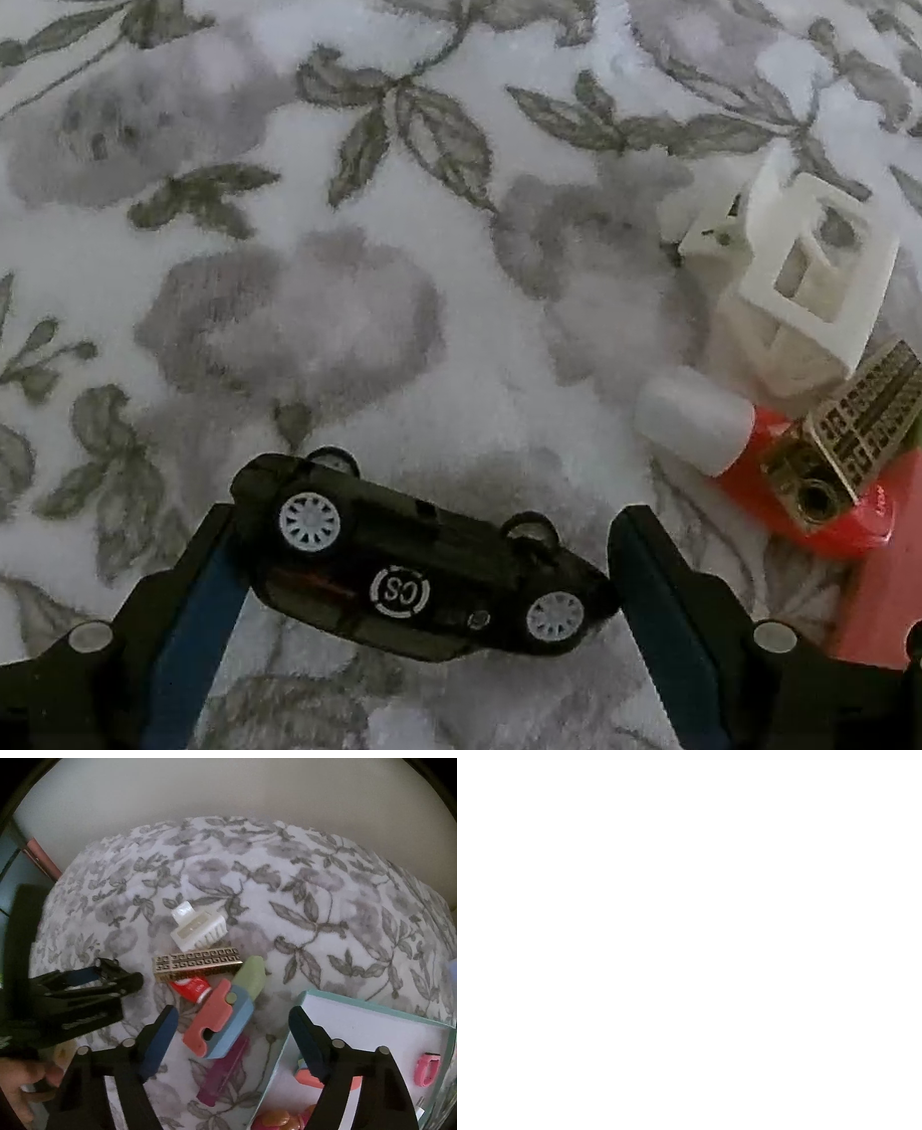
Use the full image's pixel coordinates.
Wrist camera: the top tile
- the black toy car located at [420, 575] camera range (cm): 9.7
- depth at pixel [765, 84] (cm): 16.7
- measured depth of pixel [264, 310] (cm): 13.3
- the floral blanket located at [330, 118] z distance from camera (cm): 14.5
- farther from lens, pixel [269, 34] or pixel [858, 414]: pixel [269, 34]
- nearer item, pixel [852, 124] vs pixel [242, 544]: pixel [242, 544]
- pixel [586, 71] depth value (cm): 15.9
